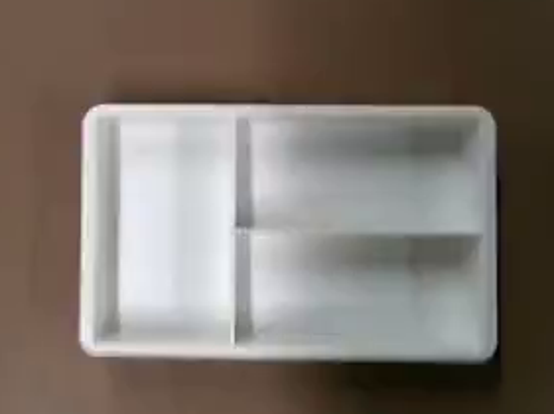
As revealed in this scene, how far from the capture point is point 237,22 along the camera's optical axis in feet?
1.55

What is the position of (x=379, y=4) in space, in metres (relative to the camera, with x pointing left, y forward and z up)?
(-0.062, 0.480, 0.125)

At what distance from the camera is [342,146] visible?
1.551ft

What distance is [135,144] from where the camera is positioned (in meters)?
0.46

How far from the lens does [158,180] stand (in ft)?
1.53

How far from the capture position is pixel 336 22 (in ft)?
1.57

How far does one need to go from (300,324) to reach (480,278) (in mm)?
106

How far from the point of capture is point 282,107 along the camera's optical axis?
446mm

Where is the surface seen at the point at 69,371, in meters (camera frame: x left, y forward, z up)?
(0.128, 0.462, -0.102)

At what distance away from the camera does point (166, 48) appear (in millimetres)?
470

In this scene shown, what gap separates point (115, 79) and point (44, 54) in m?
0.05

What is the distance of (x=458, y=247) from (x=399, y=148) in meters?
0.07

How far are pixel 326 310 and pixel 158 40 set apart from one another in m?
0.20

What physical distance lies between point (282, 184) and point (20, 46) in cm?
18.6

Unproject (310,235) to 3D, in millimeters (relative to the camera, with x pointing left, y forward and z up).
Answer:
(-19, 469, -17)

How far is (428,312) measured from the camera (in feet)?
1.55

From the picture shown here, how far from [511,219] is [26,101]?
0.31 meters

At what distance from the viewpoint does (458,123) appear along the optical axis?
46.0 centimetres
